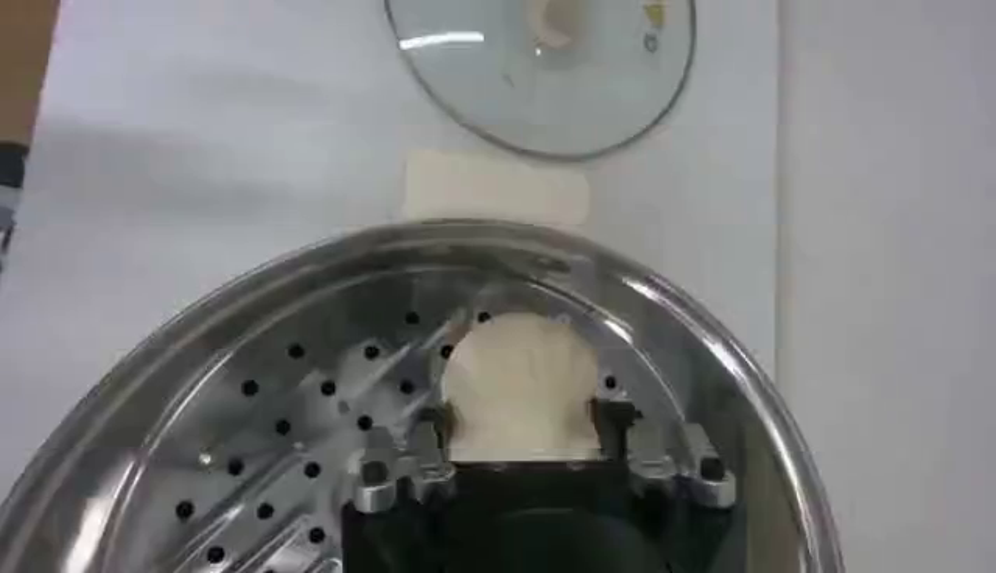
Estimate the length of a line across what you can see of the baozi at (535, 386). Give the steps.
Real span ≈ 6.0 cm
Opposite edges: (442, 388), (598, 385)
Apparent span = √((598 - 442)² + (388 - 385)²) = 156 px
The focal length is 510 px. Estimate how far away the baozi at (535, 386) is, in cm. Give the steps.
Depth = focal length × real span / apparent span = 510 × 6.0 / 156 = 19.6 cm
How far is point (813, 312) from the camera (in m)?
0.464
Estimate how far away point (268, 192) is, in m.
0.374
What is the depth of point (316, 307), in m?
0.223
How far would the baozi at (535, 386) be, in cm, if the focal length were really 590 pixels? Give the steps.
Depth = focal length × real span / apparent span = 590 × 6.0 / 156 = 22.7 cm
